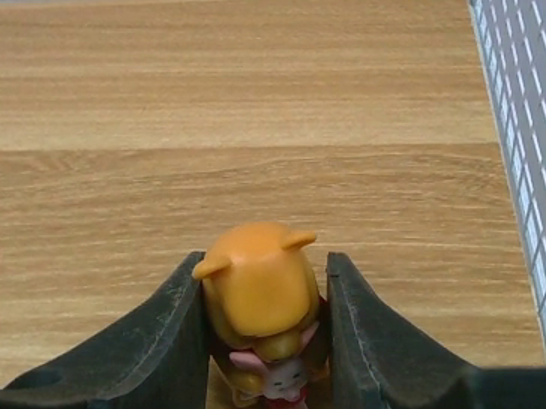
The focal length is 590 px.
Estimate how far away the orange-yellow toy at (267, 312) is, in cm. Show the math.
Actual span ≈ 2.9 cm
Opposite edges: (246, 223), (280, 363)
Span in the image = sqrt((280 - 246)^2 + (363 - 223)^2) = 144 px
Depth = focal length * actual span / span in the image = 590 * 2.9 / 144 = 11.9 cm
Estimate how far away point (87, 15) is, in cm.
25.6
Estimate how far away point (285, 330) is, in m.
0.116
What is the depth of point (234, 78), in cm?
22.1
